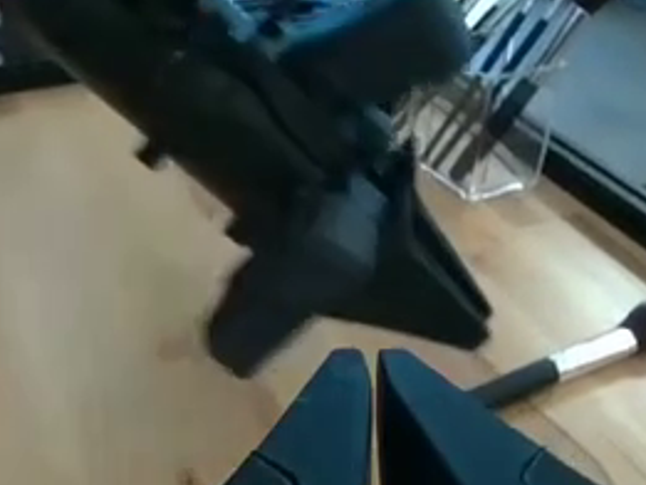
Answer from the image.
The spot at (x=216, y=1) vs the spot at (x=105, y=374), which is nearer the lens?
A: the spot at (x=216, y=1)
B: the spot at (x=105, y=374)
Answer:
A
The spot at (x=21, y=389) vs the spot at (x=454, y=132), which is nearer the lens?
A: the spot at (x=21, y=389)
B: the spot at (x=454, y=132)
Answer:
A
The spot at (x=627, y=38) vs the spot at (x=528, y=468), which is nearer the lens?
A: the spot at (x=528, y=468)
B: the spot at (x=627, y=38)
Answer:
A
So how far away from us is the spot at (x=372, y=157) in this picture?
A: 28.5 cm
B: 122.6 cm
C: 254.2 cm
D: 59.1 cm
Answer:
A
Tell me the distance between the spot at (x=216, y=1) and the spot at (x=454, y=132).
A: 118.3 cm
B: 12.0 cm
C: 55.2 cm
D: 25.7 cm
Answer:
D
Estimate, in the real 3D scene, the distance from the spot at (x=372, y=157) to the spot at (x=528, y=468).
A: 12.2 cm
B: 21.9 cm
Answer:
B
